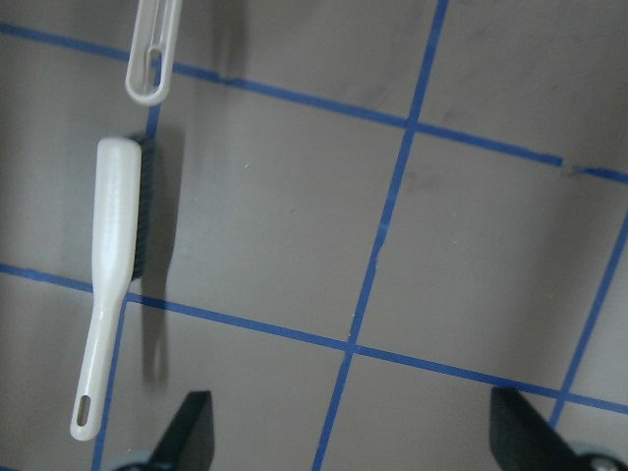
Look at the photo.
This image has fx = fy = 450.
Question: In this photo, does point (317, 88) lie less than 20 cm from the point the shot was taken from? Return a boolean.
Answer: False

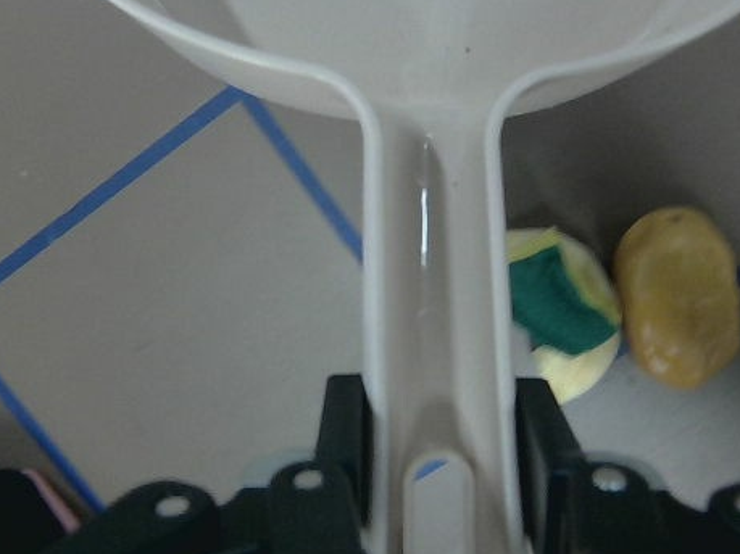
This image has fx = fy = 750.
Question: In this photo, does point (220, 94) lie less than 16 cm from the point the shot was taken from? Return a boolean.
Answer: False

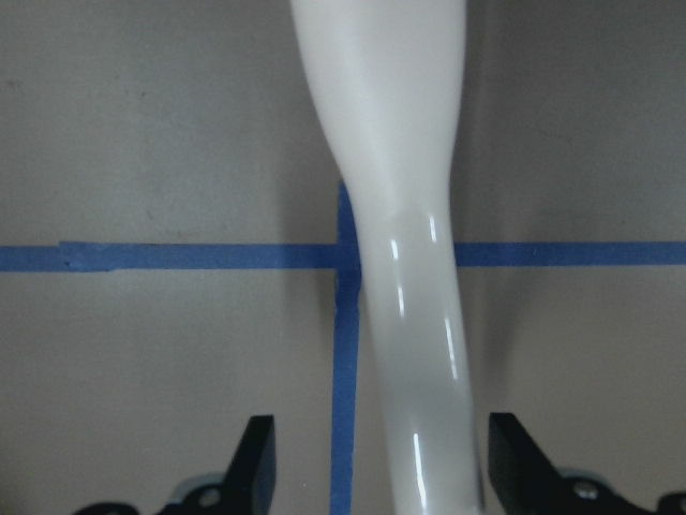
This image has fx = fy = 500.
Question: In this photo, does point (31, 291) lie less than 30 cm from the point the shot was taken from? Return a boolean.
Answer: True

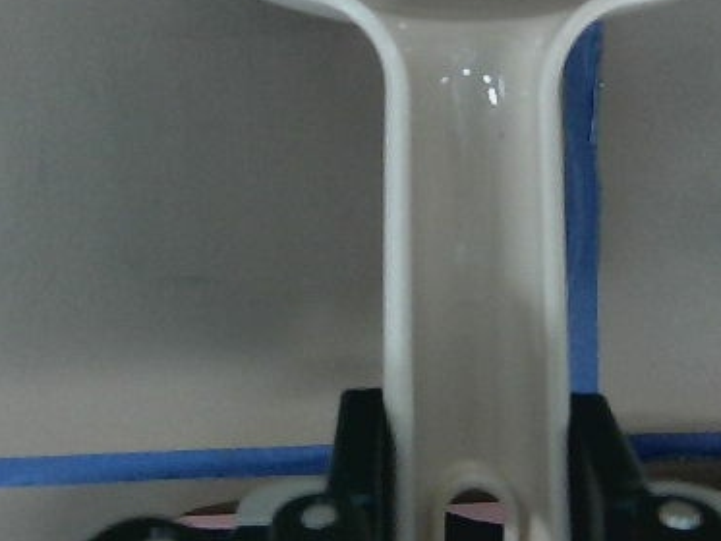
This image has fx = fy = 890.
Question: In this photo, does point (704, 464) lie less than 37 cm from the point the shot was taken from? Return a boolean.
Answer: True

